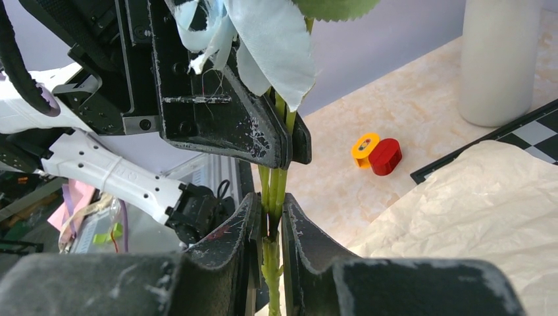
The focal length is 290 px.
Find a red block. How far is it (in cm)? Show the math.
Position in the image: (384, 158)
Endpoints: (373, 171), (397, 142)
Apparent span = sqrt((397 - 373)^2 + (171 - 142)^2) = 38 px
True span: about 6.5 cm
Depth = focal length * true span / apparent span = 290 * 6.5 / 38 = 49.6 cm
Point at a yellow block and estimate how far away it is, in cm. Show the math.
Position in the image: (363, 147)
Endpoints: (358, 166), (370, 133)
Apparent span = sqrt((370 - 358)^2 + (166 - 133)^2) = 35 px
True span: about 6.6 cm
Depth = focal length * true span / apparent span = 290 * 6.6 / 35 = 54.7 cm
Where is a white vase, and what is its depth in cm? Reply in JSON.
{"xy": [503, 21], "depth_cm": 34.6}
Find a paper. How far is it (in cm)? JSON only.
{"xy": [479, 213], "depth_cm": 36.6}
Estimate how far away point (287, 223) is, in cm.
10.4
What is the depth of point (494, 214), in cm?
35.4
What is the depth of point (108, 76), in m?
0.23
